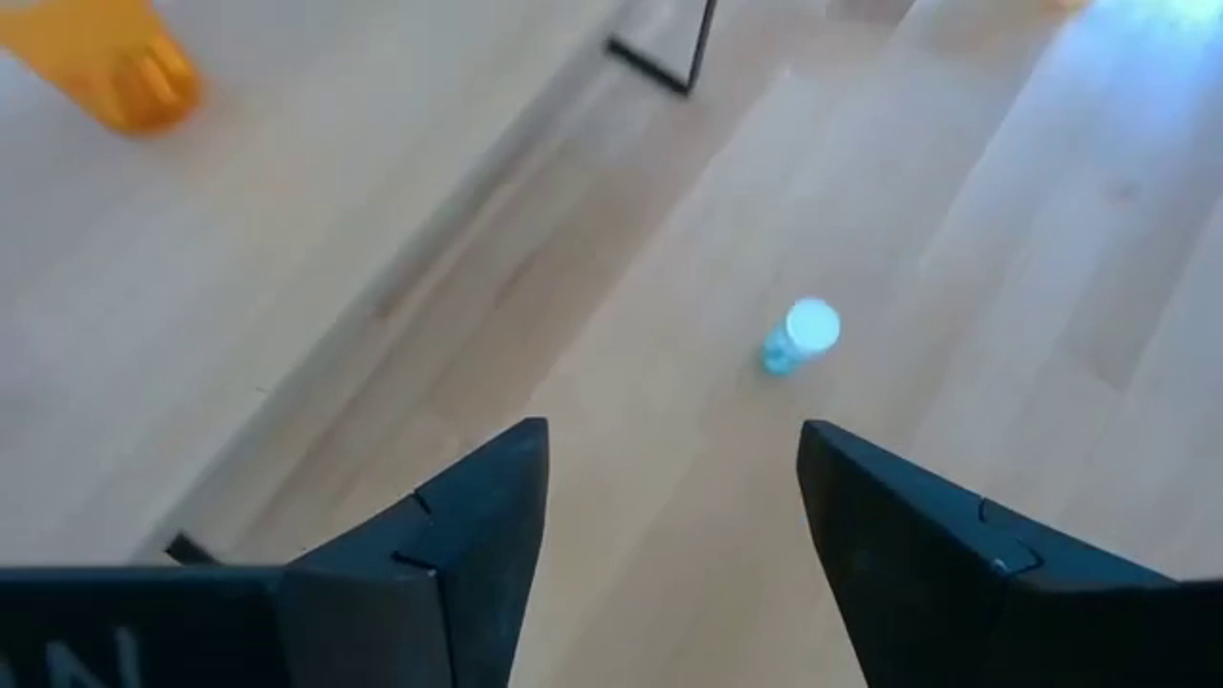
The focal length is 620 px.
> From the camera's view, to reach the orange bottle at (96, 44), which way must the small bottle at (805, 335) travel horizontally?
A: right B: left
B
> With respect to the camera, is the small bottle at (805, 335) moved farther or closer when it's brought to the orange bottle at (96, 44)?
A: farther B: closer
B
> Quick check: is the small bottle at (805, 335) too wide for fingers that open to 4cm?
A: No B: Yes
A
> In image coordinates, must the orange bottle at (96, 44) move up or down to reach the small bottle at (805, 335)?
A: down B: up
A
